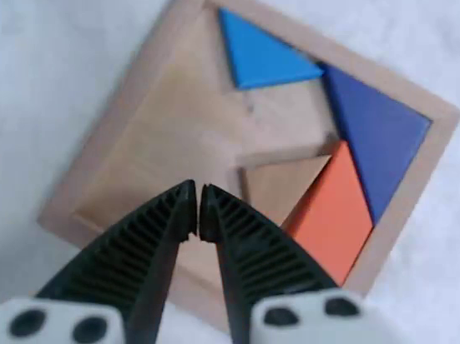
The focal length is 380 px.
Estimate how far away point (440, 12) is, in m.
0.165
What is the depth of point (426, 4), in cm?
16.6
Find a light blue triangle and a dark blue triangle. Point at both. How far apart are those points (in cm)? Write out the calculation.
Light blue triangle: pixel (264, 57), depth ≈ 15.4 cm
Dark blue triangle: pixel (378, 139), depth ≈ 15.0 cm
Difference in the image plane ≈ 5.5 cm
Depth difference = 15.4 - 15.0 = 0.4 cm
Distance = √(difference in the image plane² + depth difference²) = √(5.5² + 0.4²) = 5.5 cm
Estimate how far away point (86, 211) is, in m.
0.152
